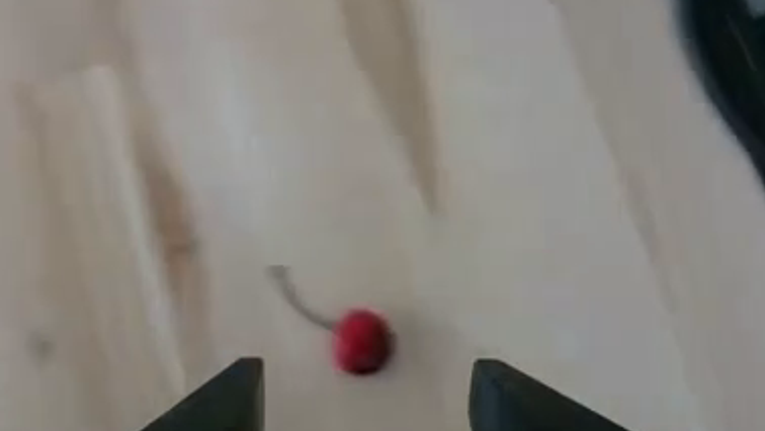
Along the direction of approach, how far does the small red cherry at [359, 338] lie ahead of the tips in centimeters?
11.5 centimetres.

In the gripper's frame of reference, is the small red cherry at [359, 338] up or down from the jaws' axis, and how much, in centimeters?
Down: 4.4 centimetres.

